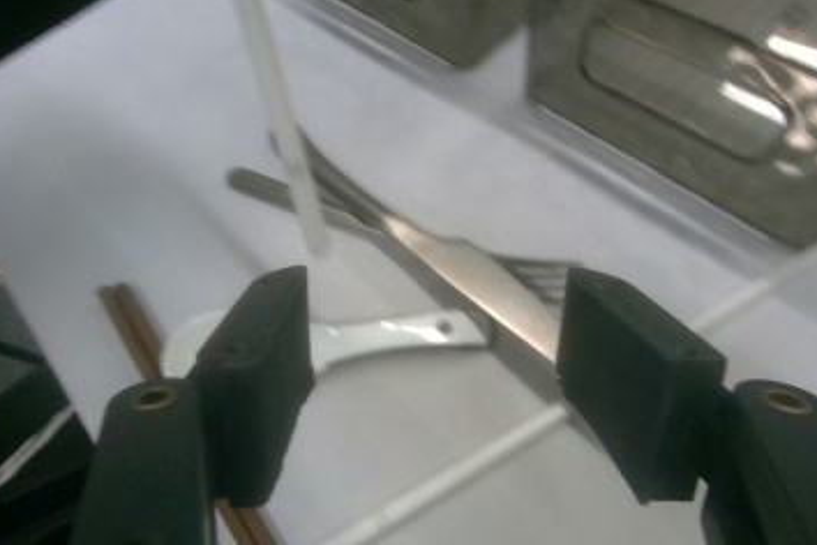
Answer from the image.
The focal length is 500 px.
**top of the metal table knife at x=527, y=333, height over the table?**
Roughly 2.2 cm

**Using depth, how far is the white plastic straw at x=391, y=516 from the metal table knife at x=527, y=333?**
Roughly 8.4 cm

